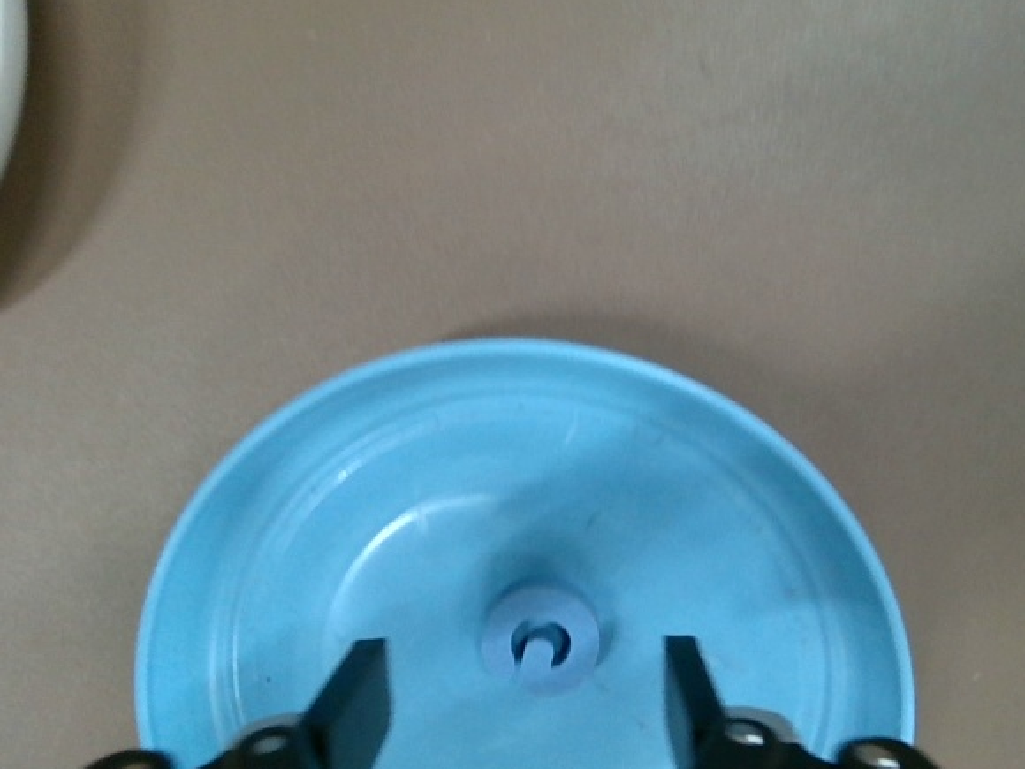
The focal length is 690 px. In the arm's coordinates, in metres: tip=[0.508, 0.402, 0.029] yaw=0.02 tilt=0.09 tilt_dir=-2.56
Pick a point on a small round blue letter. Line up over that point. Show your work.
Small round blue letter: pixel (539, 640)
Spot straight below the gripper: (535, 622)
Gap right in the picture ≈ 0.001 m
Gap up in the picture ≈ -0.005 m
Picture right, in the arm's axes = (cos(yaw), sin(yaw)) = (cos(0.02), sin(0.02)) = (1.000, 0.020)
Picture up, in the arm's axes = (-sin(yaw), cos(yaw)) = (-0.020, 1.000)
Move = gap right × picture right + gap up × picture up = 0.001 × (1.000, 0.020) + (-0.005) × (-0.020, 1.000) = (0.001, -0.005) m
Target = tip + move = (0.508, 0.402) + (0.001, -0.005) = (0.509, 0.397) m
Distance to move = √(0.001² + (-0.005)²) = 0.005 m
Lined up already (within 0.02 m)? 0.005 < 0.02, so yes
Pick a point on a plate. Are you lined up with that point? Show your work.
Plate: pixel (318, 520)
Spot straight below the gripper: (535, 622)
Gap right in the picture ≈ -0.057 m
Gap up in the picture ≈ 0.028 m
Picture right, in the arm's axes = (cos(yaw), sin(yaw)) = (cos(0.02), sin(0.02)) = (1.000, 0.020)
Picture up, in the arm's axes = (-sin(yaw), cos(yaw)) = (-0.020, 1.000)
Move = gap right × picture right + gap up × picture up = -0.057 × (1.000, 0.020) + 0.028 × (-0.020, 1.000) = (-0.058, 0.027) m
Target = tip + move = (0.508, 0.402) + (-0.058, 0.027) = (0.450, 0.429) m
Distance to move = √((-0.058)² + 0.027²) = 0.064 m
Lined up (within 0.02 m)? 0.064 ≥ 0.02, so no
